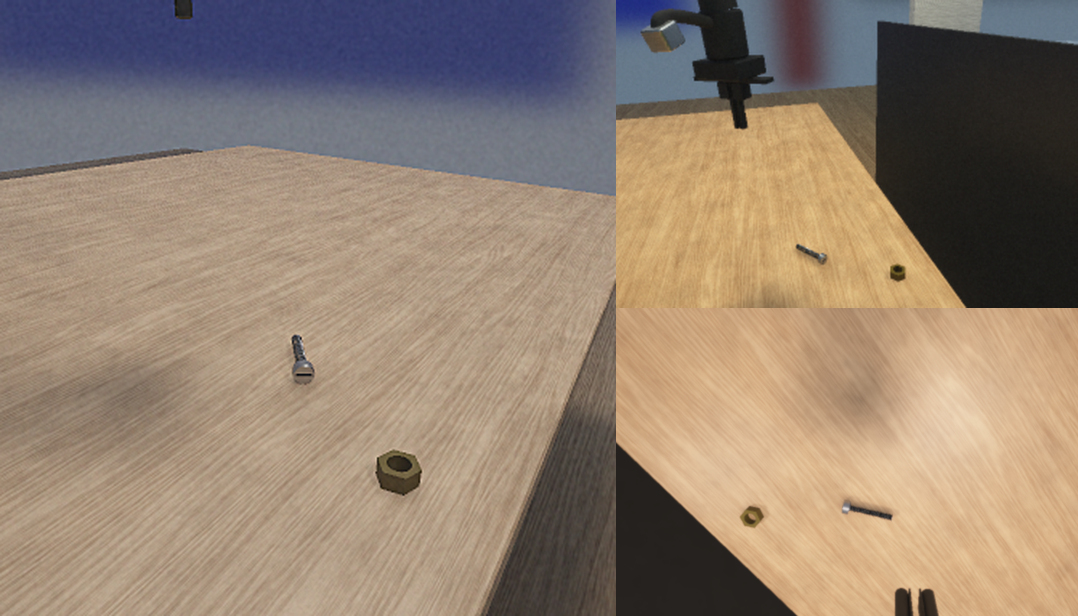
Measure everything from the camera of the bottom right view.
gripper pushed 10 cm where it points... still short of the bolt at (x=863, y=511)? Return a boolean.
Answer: True
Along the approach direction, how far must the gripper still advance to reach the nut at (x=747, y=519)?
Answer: 27.7 cm
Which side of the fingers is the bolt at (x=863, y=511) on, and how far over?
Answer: 4.4 cm left
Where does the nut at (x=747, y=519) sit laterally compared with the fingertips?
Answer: 21.0 cm left
